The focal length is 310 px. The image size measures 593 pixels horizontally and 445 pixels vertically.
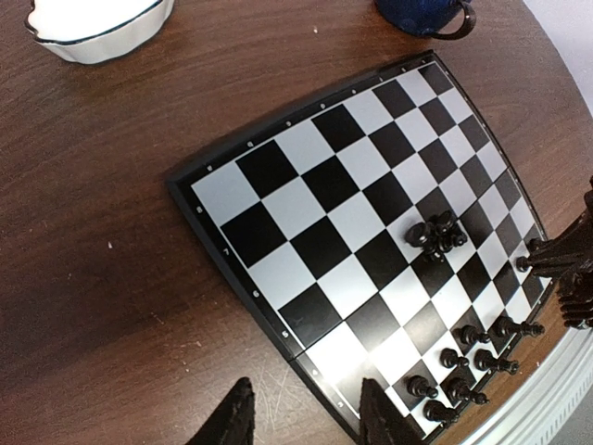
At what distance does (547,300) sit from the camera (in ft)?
0.835

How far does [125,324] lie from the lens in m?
0.181

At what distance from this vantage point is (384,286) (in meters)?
0.210

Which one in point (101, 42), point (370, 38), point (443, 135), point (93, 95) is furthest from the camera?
point (370, 38)

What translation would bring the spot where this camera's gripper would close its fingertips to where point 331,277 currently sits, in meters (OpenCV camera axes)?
(0.016, -0.023, 0.109)

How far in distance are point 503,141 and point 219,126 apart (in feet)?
0.963

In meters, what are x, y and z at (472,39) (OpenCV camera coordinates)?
(0.214, -0.246, 0.309)

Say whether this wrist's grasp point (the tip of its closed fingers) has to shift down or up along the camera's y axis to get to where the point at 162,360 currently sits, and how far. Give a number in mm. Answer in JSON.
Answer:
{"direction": "down", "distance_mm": 33}

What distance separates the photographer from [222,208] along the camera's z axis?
0.632 feet

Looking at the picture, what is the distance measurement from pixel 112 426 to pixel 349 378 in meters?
0.176

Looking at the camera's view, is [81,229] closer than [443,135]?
Yes

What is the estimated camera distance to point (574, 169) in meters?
0.330

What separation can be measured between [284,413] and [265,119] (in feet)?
0.710

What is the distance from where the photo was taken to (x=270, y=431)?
192mm

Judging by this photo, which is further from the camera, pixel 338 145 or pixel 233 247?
pixel 338 145

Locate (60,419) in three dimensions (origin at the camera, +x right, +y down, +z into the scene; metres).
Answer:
(-0.182, 0.140, 0.154)

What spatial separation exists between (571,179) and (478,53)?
0.708ft

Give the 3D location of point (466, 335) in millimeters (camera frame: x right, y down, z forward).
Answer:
(128, 82, 217)

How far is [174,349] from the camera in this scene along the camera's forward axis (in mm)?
187

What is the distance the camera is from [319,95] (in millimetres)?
221

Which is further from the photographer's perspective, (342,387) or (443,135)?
(443,135)

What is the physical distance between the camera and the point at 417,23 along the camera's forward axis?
0.840 feet

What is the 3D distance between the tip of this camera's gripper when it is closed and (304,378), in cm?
10.6

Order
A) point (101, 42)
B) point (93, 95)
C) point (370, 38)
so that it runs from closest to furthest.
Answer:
1. point (101, 42)
2. point (93, 95)
3. point (370, 38)

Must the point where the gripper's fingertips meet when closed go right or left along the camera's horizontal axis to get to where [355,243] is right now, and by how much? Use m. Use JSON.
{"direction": "right", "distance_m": 0.033}

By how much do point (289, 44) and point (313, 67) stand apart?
3.2cm

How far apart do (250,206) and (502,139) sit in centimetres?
28.3
